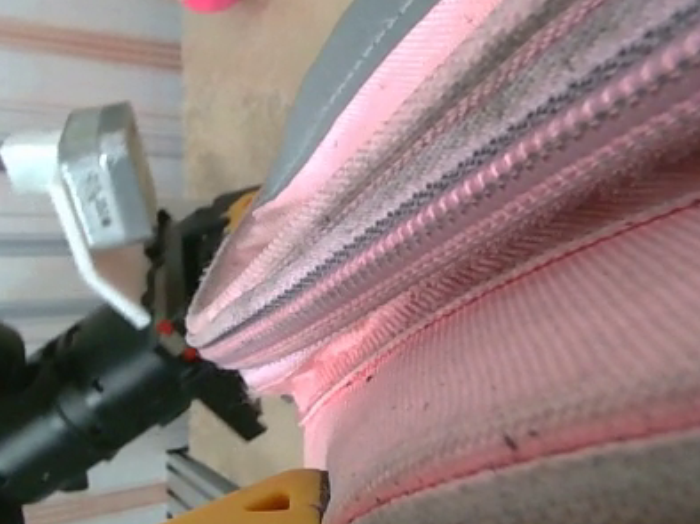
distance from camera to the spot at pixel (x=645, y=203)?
0.067 meters
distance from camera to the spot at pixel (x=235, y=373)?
0.262 meters
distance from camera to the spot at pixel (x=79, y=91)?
0.769 meters
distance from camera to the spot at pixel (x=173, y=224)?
0.304 meters
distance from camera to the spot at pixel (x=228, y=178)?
0.685 meters
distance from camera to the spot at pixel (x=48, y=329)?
0.759 meters
